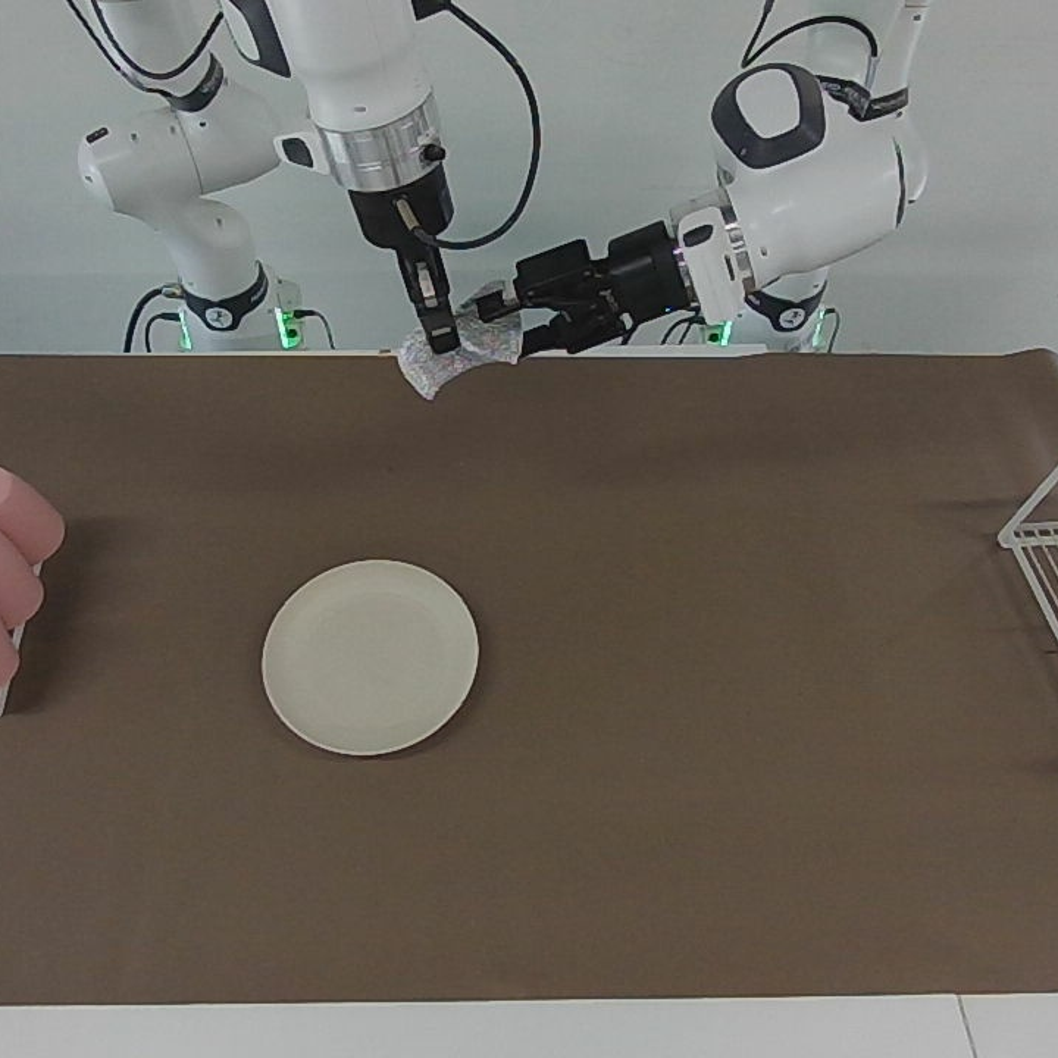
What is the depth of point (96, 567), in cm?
103.0
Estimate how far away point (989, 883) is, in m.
0.846
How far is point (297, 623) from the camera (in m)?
0.980
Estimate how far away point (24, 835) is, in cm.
85.9
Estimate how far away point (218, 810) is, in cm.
87.7
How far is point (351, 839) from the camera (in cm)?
86.2
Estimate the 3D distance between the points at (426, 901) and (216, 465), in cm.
59.1
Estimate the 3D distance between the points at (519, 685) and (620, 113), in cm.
114.8
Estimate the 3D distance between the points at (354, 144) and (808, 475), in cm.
73.1
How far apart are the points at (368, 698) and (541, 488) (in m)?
0.341
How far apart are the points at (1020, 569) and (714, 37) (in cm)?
103.4
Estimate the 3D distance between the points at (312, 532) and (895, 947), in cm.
73.6
